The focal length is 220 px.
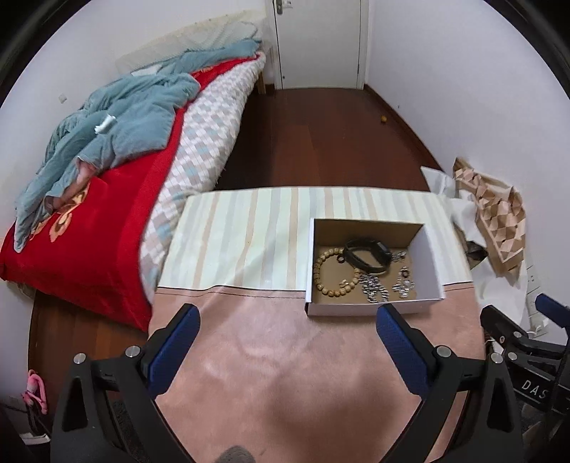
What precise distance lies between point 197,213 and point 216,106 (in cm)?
50.4

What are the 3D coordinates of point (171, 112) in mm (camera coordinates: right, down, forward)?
(-366, -411, 533)

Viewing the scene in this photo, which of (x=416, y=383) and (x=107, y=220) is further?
(x=107, y=220)

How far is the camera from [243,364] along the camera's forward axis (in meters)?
0.26

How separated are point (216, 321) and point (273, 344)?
0.09 metres

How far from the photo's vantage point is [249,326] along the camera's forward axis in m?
0.29

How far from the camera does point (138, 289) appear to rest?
0.33 m

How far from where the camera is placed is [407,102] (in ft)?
3.82

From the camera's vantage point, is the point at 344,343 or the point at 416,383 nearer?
the point at 416,383

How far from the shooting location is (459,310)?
27.1 cm

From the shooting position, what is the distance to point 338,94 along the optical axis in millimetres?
1718

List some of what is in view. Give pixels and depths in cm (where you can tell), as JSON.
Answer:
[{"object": "red blanket", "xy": [82, 249]}, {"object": "silver chain", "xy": [374, 289]}, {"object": "black band", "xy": [369, 255]}, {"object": "white cardboard box", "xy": [433, 264], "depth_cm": 25.2}, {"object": "pink tabletop", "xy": [285, 356], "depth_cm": 26.9}, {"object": "striped cloth", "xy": [249, 235], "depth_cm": 37.6}]

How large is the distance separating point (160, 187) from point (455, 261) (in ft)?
2.03

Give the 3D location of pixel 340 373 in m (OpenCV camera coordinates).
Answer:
(0.072, 0.176, 0.250)

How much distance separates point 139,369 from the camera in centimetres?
5.9

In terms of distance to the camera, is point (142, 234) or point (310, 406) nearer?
point (310, 406)

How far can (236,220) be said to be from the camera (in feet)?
1.30

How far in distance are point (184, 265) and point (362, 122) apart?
62.10 inches
